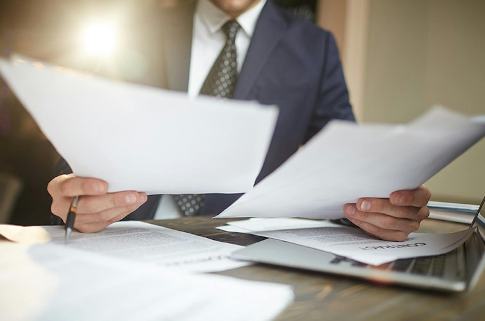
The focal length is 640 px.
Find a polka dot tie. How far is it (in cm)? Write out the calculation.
Pixel: (218, 90)
Edges: (187, 215), (235, 21)
Apparent size = √((235 − 187)² + (215 − 21)²) = 200 px
True size ≈ 41.2 cm
Depth = focal length × true size / apparent size = 640 × 41.2 / 200 = 131.8 cm
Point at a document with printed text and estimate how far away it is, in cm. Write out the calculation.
Pixel: (350, 240)
Edges: (218, 228), (460, 243)
Apparent size = √((460 − 218)² + (243 − 228)²) = 242 px
True size ≈ 29.3 cm
Depth = focal length × true size / apparent size = 640 × 29.3 / 242 = 77.5 cm
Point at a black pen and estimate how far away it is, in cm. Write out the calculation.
Pixel: (71, 218)
Edges: (65, 241), (76, 196)
Apparent size = √((76 − 65)² + (241 − 196)²) = 46 px
True size ≈ 5.2 cm
Depth = focal length × true size / apparent size = 640 × 5.2 / 46 = 72.3 cm
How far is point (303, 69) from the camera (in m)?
1.40
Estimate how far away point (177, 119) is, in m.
0.62
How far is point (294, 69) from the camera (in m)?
1.39
